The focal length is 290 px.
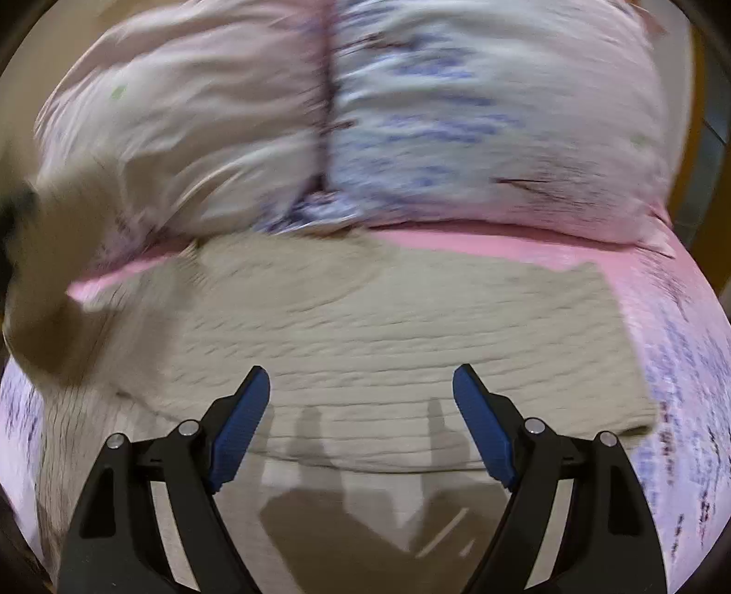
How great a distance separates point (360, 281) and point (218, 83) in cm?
21.5

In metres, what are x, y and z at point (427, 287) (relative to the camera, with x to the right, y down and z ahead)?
(0.045, -0.007, 0.206)

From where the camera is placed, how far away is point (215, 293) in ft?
0.721

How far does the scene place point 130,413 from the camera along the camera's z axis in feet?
0.473

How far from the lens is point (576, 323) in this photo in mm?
170

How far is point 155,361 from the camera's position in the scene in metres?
0.175

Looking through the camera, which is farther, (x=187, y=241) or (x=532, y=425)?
(x=187, y=241)

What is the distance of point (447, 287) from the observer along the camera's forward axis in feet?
0.671

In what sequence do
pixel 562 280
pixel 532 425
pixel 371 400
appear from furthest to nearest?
pixel 562 280 > pixel 371 400 > pixel 532 425

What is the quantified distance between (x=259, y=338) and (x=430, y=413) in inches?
4.82

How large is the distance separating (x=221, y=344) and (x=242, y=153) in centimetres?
16.7

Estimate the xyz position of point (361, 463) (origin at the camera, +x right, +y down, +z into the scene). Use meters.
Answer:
(-0.002, 0.086, 0.129)

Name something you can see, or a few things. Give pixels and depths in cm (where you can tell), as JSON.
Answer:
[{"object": "beige knitted garment", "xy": [387, 329], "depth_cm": 18.5}, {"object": "pink patterned bed sheet", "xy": [678, 366]}]

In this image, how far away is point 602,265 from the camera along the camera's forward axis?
0.708 feet

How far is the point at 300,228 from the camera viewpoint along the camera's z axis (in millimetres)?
253

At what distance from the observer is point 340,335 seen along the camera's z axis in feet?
0.607

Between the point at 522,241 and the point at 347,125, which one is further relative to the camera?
the point at 522,241

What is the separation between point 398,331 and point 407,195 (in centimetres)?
11.8
